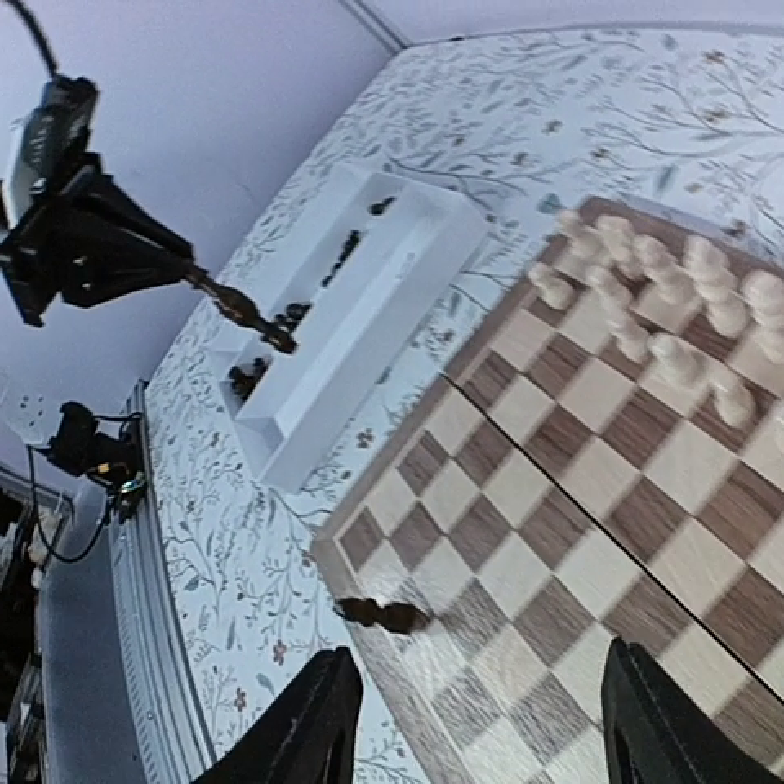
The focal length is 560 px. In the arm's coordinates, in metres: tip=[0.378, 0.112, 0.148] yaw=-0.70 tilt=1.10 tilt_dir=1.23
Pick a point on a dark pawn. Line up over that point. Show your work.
Dark pawn: pixel (404, 619)
Going straight down, the gripper lands at: (689, 666)
Error right in the image ≈ -0.132 m
Error up in the image ≈ 0.034 m
Image right, in the arm's axes = (cos(yaw), sin(yaw)) = (cos(-0.70), sin(-0.70)) = (0.765, -0.644)
Image up, in the arm's axes = (-sin(yaw), cos(yaw)) = (0.644, 0.765)
Move = error right * image right + error up * image up = -0.132 * (0.765, -0.644) + 0.034 * (0.644, 0.765) = (-0.079, 0.111) m
Goal = tip + move = (0.378, 0.112) + (-0.079, 0.111) = (0.299, 0.223) m
Distance to move = sqrt((-0.079)^2 + 0.111^2) = 0.136 m
Lined up before the move (within 0.02 m)? 0.136 >= 0.02, so no
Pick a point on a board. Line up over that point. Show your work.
Board: pixel (562, 502)
Going straight down, the gripper lands at: (689, 666)
Error right in the image ≈ -0.042 m
Error up in the image ≈ 0.079 m
Image right, in the arm's axes = (cos(yaw), sin(yaw)) = (cos(-0.70), sin(-0.70)) = (0.765, -0.644)
Image up, in the arm's axes = (-sin(yaw), cos(yaw)) = (0.644, 0.765)
Move = error right * image right + error up * image up = -0.042 * (0.765, -0.644) + 0.079 * (0.644, 0.765) = (0.019, 0.087) m
Goal = tip + move = (0.378, 0.112) + (0.019, 0.087) = (0.397, 0.199) m
Distance to move = sqrt(0.019^2 + 0.087^2) = 0.089 m
Lined up before the move (within 0.02 m)? 0.089 >= 0.02, so no
